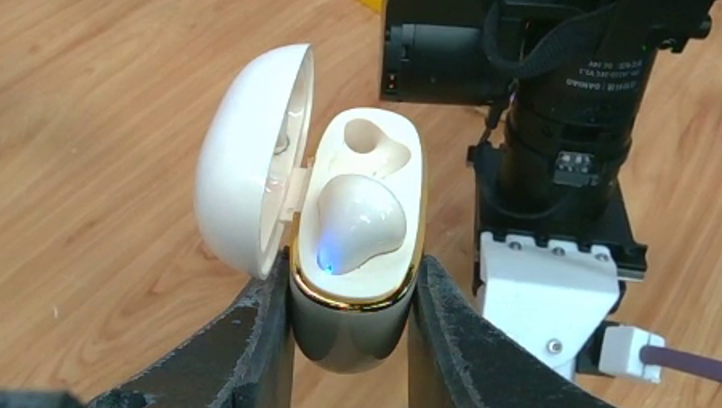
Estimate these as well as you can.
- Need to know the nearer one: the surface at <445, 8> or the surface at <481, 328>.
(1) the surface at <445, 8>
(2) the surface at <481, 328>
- (2) the surface at <481, 328>
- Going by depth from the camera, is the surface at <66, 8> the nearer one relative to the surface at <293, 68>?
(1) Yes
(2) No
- (2) No
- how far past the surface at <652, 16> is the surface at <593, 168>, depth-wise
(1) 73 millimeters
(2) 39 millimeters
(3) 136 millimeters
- (1) 73 millimeters
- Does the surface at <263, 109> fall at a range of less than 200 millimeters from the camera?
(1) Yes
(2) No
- (1) Yes
